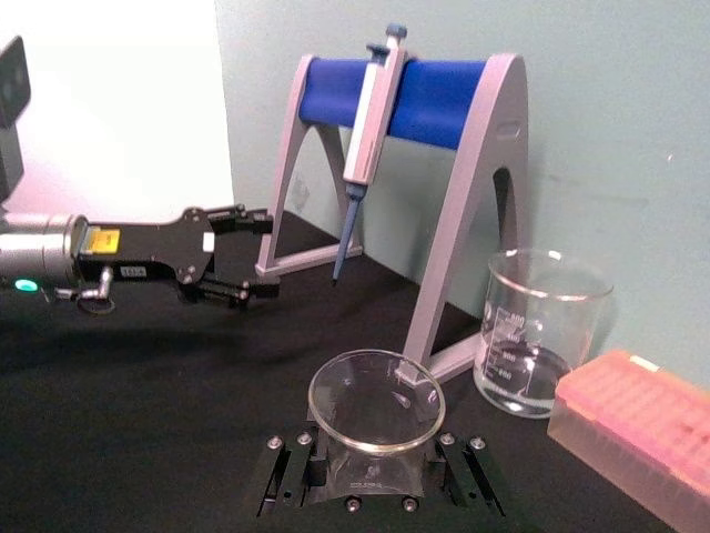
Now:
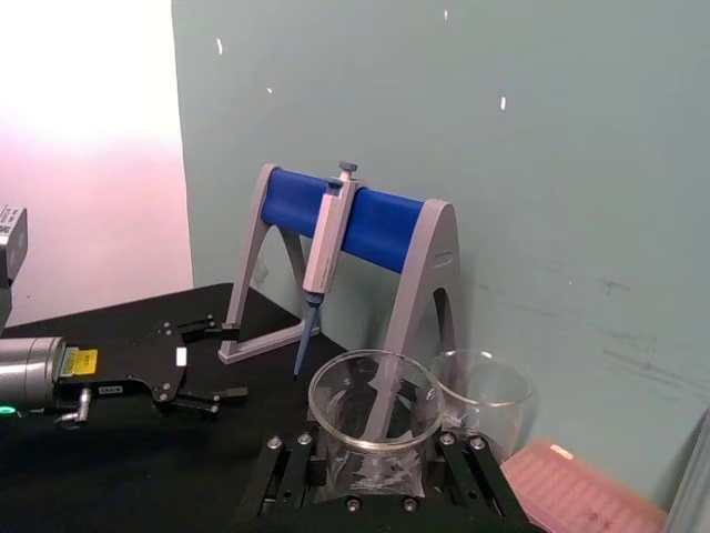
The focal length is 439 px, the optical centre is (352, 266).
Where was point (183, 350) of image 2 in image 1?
[211, 235]
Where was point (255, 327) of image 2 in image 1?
[293, 245]
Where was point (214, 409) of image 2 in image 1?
[243, 295]
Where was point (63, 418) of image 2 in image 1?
[84, 295]
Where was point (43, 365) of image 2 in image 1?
[61, 238]
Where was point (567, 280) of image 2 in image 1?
[665, 155]
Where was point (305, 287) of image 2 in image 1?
[346, 176]
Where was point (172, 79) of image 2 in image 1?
out of view
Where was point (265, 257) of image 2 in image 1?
[305, 174]
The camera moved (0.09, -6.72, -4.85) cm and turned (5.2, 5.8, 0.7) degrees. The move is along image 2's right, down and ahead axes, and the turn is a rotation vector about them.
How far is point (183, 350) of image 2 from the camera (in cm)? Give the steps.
Match in image 1: (211, 235)
Lens distortion: small
Without the rotation = (211, 235) rotated by (-5.2, -5.8, -0.7) degrees = (160, 277)
Shift in y = 277 - 350 = -73 px
Pixels from centre = 277 - 266 = 11 px
Depth = (focal length * move down - pixels from centre * move ahead) / shift = (439 * (-6.72) - 11 * (-4.85)) / (-73) = (-2950.08 - (-53.35)) / (-73) = -2896.73 / (-73) = 39.7 cm
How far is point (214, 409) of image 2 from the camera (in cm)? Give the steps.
Match in image 1: (243, 295)
Lens distortion: small
Without the rotation = (243, 295) rotated by (-5.2, -5.8, -0.7) degrees = (194, 339)
Shift in y = 339 - 409 = -70 px
Pixels from centre = 339 - 266 = 73 px
Depth = (focal length * move down - pixels from centre * move ahead) / shift = (439 * (-6.72) - 73 * (-4.85)) / (-70) = (-2950.08 - (-354.05)) / (-70) = -2596.03 / (-70) = 37.1 cm
